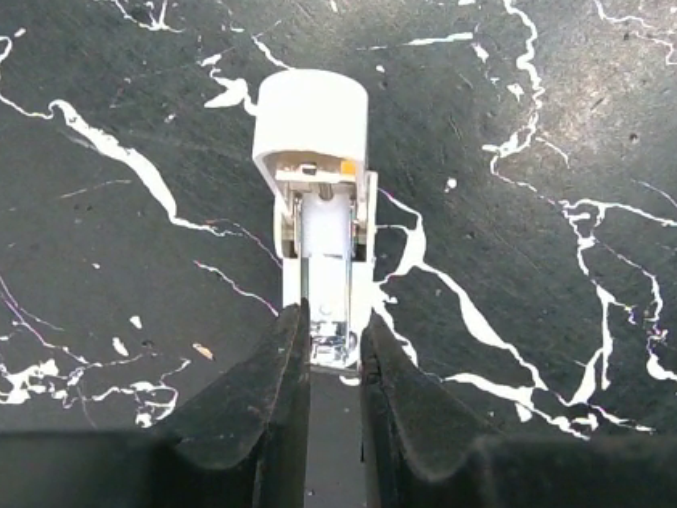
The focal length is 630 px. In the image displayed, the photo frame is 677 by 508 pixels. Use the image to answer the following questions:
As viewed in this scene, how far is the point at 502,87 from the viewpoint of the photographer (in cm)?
17.7

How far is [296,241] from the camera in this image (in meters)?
0.165

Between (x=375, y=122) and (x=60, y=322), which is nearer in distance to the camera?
(x=375, y=122)

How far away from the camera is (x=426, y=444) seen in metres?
0.074

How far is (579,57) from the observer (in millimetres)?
173

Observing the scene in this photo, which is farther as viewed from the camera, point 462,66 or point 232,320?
point 232,320

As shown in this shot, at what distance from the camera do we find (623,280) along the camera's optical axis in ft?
0.636

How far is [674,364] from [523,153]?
87 millimetres

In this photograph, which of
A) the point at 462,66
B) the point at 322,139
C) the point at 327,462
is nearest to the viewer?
the point at 322,139

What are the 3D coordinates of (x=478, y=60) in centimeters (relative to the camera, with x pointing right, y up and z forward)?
(3.9, 5.4, 17.5)

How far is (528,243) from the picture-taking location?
19.2cm

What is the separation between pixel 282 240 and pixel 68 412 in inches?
4.54

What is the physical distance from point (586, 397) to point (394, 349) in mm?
121

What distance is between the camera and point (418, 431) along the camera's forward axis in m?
0.079

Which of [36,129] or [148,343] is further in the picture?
[148,343]

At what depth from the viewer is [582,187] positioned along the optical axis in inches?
7.28

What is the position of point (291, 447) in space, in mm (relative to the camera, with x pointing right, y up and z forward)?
(-7, -28, 90)

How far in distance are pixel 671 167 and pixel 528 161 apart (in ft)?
0.136

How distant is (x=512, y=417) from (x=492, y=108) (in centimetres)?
10.3

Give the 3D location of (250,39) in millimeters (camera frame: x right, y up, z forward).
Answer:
(-25, 61, 178)

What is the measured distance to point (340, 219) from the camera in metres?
0.160

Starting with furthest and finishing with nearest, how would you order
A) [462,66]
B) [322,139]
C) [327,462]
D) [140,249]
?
[327,462]
[140,249]
[462,66]
[322,139]

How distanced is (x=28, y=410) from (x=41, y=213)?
76 mm
